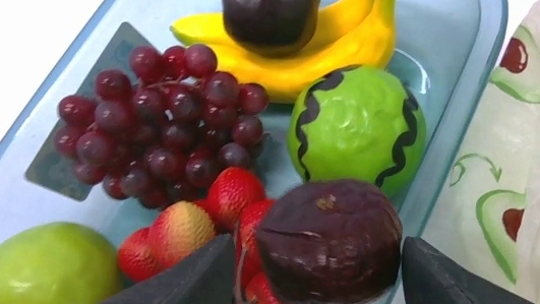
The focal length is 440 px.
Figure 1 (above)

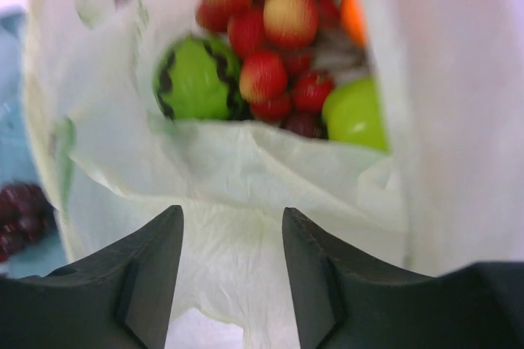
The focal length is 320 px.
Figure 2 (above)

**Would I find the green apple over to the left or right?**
right

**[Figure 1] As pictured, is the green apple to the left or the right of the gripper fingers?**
left

